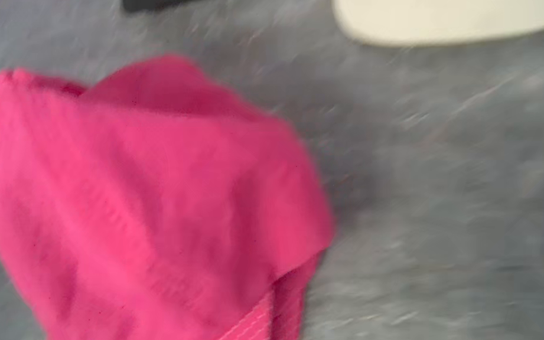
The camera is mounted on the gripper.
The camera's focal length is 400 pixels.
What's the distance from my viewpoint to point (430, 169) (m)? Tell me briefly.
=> The depth at point (430, 169) is 0.209 m.
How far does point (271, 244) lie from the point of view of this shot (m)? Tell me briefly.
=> The depth at point (271, 244) is 0.184 m.
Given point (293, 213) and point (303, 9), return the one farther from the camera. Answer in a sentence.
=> Checking point (293, 213) against point (303, 9), the farther from the camera turns out to be point (303, 9).
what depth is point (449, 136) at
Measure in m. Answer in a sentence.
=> Seen from the camera, point (449, 136) lies at a depth of 0.209 m.
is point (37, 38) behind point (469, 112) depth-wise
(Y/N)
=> Y
